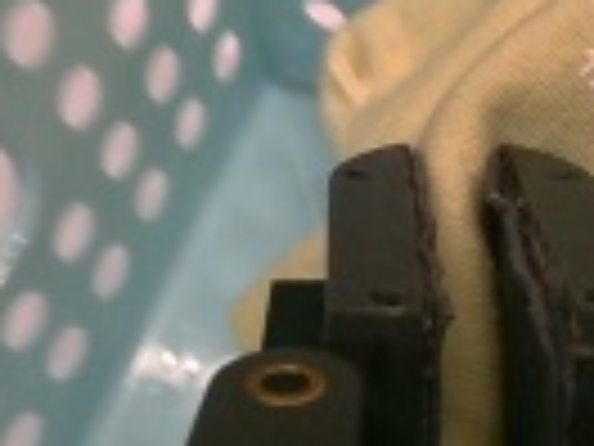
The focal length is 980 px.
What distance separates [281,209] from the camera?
18.8 cm

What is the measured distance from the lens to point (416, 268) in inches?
3.23

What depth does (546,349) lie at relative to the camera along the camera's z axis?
0.077 m

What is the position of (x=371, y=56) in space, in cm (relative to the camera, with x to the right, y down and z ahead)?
(1.1, -2.5, 14.8)

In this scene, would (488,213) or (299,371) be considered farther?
(488,213)

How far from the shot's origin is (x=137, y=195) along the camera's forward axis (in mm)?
166

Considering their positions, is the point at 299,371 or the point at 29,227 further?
the point at 29,227

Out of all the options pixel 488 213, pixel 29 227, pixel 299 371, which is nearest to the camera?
pixel 299 371

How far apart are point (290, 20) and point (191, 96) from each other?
2.6cm

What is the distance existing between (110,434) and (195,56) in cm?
6.7

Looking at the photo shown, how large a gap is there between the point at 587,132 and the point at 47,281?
0.272 feet

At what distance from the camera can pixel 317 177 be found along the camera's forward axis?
0.190 metres

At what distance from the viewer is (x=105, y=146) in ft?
0.503

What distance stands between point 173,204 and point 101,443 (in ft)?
0.141

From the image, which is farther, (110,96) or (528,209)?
(110,96)

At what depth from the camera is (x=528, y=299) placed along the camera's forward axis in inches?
3.25

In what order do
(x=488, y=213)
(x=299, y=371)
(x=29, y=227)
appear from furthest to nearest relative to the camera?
(x=29, y=227) > (x=488, y=213) > (x=299, y=371)

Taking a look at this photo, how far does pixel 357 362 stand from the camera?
0.253ft

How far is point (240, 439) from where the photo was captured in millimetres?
66

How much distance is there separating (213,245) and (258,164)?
0.061 feet

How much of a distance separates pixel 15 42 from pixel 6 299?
0.121 feet

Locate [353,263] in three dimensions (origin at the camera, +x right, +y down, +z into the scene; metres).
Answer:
(0.005, 0.003, 0.083)

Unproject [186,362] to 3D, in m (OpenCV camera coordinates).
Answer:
(-0.019, 0.025, 0.178)
